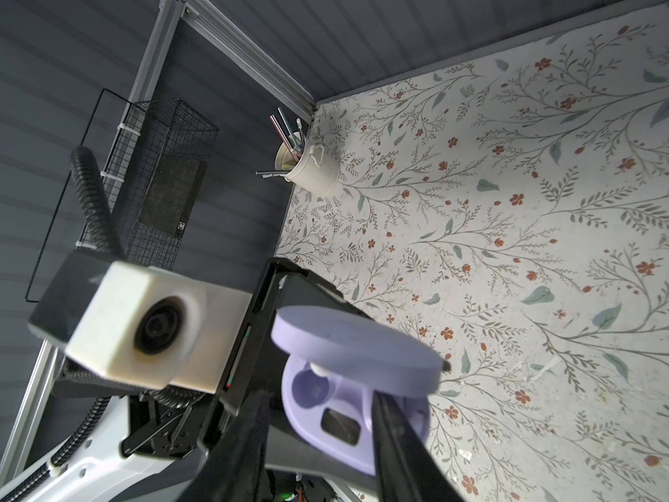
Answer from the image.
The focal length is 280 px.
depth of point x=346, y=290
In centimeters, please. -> Its depth is about 55.6 centimeters.
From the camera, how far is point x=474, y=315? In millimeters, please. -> Point x=474, y=315 sits about 402 millimeters away.
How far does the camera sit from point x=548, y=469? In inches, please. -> I'd estimate 12.6 inches.
